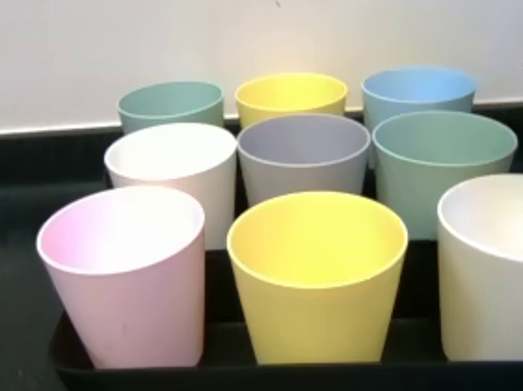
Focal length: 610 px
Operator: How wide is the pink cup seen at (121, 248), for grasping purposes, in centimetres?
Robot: ~6.6 centimetres
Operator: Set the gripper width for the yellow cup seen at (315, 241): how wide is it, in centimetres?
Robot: ~6.4 centimetres
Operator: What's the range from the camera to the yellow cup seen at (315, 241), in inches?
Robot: ~11.3 inches
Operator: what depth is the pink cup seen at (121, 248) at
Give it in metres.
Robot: ~0.295 metres
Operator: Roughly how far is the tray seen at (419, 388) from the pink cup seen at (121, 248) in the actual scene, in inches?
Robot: ~6.0 inches
